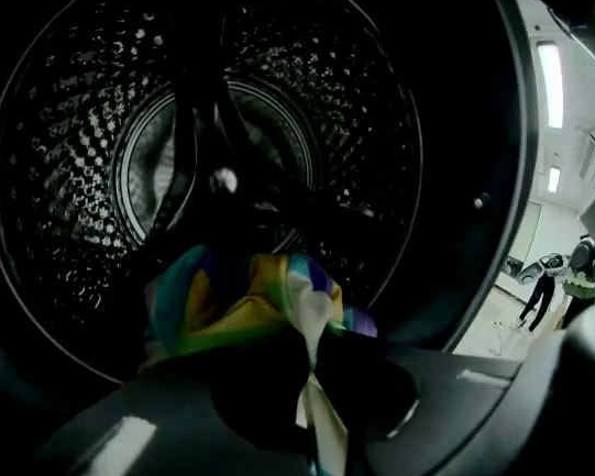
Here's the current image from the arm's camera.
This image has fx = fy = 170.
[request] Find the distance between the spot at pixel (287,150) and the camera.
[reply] roughly 43.1 centimeters
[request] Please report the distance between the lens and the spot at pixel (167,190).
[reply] roughly 32.7 centimeters
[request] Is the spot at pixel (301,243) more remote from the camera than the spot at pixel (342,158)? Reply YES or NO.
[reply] YES
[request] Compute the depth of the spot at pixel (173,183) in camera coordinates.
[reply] roughly 32.5 centimeters
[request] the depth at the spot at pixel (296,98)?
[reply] roughly 33.7 centimeters
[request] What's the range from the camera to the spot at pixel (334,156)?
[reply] roughly 36.9 centimeters
